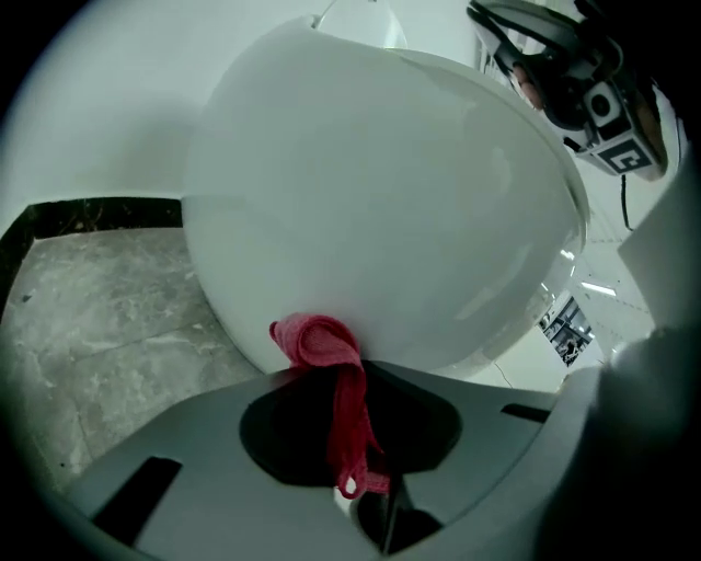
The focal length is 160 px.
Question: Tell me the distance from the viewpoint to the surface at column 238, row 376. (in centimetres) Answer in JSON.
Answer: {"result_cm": 21.4}

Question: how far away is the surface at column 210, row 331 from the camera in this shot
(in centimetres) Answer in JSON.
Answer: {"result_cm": 24.1}

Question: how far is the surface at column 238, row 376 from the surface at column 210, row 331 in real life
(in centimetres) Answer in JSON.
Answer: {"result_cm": 9.9}

